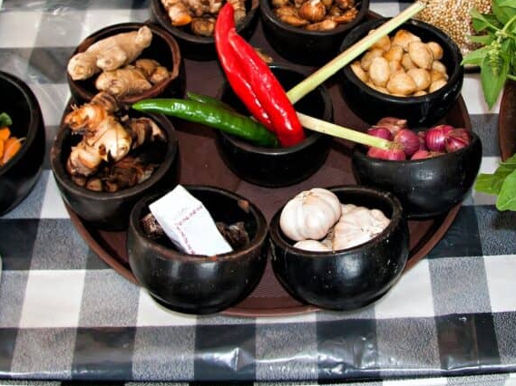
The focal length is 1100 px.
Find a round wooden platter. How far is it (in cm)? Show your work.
Location: (263, 197)
Opposite edges: (68, 210), (469, 127)
Size in pixels = sqrt((469 - 68)^2 + (210 - 127)^2) = 409 px
Physical size ≈ 37.9 cm
Distance from the camera = focal length * physical size / size in pixels = 1100 * 37.9 / 409 = 101.9 cm
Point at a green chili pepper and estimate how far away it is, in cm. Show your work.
Location: (210, 117)
Opposite edges: (133, 104), (276, 138)
Size in pixels = sqrt((276 - 133)^2 + (138 - 104)^2) = 147 px
Physical size ≈ 13.0 cm
Distance from the camera = focal length * physical size / size in pixels = 1100 * 13.0 / 147 = 97.3 cm
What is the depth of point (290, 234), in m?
0.90
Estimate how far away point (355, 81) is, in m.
1.01
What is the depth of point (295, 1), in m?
1.10
